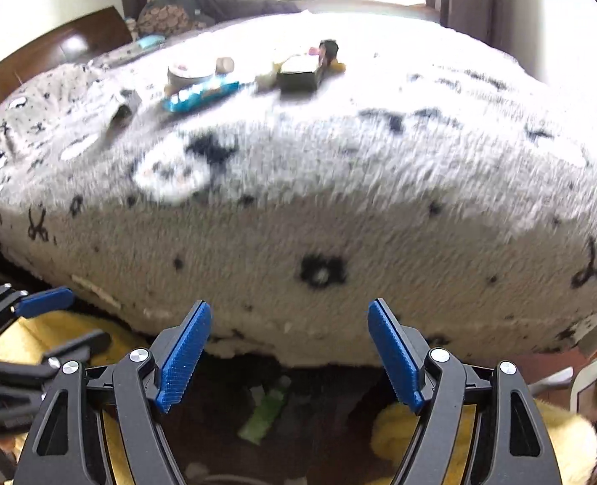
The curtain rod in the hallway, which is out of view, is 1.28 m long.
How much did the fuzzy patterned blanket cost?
Can't tell from the photo.

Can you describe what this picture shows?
A black gripper with blue pads is held in front of a bed covered by a fuzzy, light-coloured blanket with dark patterns, with a few small items lying on top.

depth of point (144, 145)
20.1 centimeters

What's the depth to the yellow fuzzy fabric at pixel (393, 433)?
28.0 centimeters

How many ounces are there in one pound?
There are 16 ounces in one pound.

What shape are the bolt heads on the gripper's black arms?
The bolt heads are round.

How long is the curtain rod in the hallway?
1.28 m

